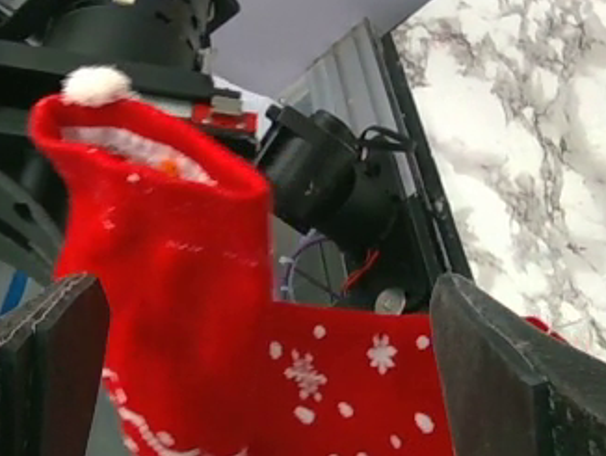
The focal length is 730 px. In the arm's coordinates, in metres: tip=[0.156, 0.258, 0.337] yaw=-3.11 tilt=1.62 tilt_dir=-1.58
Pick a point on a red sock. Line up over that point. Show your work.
Red sock: pixel (285, 430)
Going straight down, the gripper lands at: (265, 288)
Error right in the picture ≈ -0.042 m (measured parallel to the ground, though from here the point appears right of the landing spot)
Error up in the picture ≈ 0.001 m
Picture right, in the arm's axes = (cos(yaw), sin(yaw)) = (cos(-3.11), sin(-3.11)) = (-1.000, -0.032)
Picture up, in the arm's axes = (-sin(yaw), cos(yaw)) = (0.032, -1.000)
Move = error right × picture right + error up × picture up = -0.042 × (-1.000, -0.032) + 0.001 × (0.032, -1.000) = (0.042, 0.000) m
New position = tip + move = (0.156, 0.258) + (0.042, 0.000) = (0.198, 0.258) m
Length of the move = √(0.042² + 0.000²) = 0.042 m
Already lined up (within 0.02 m)? 0.042 ≥ 0.02, so no
